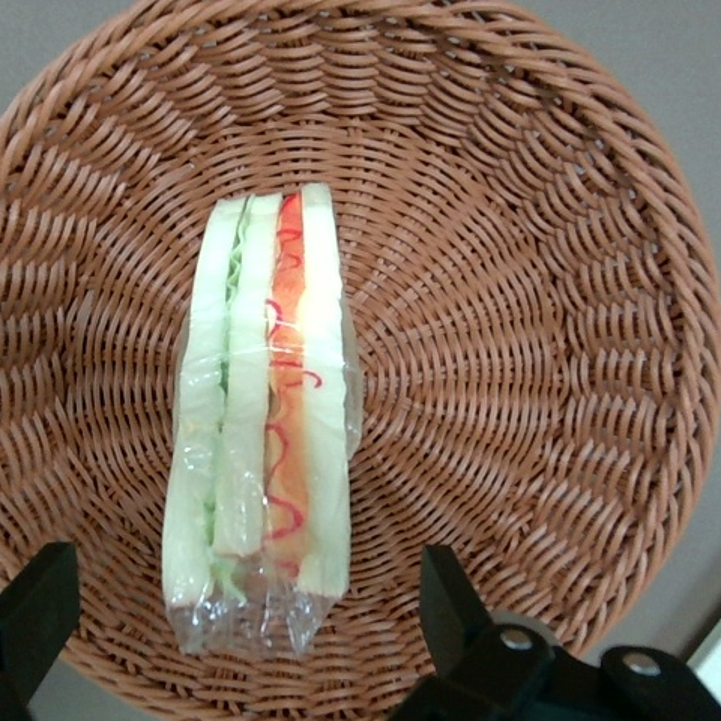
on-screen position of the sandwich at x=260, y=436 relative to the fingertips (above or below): above
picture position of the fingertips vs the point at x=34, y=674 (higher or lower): higher
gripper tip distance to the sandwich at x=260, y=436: 1.4 inches
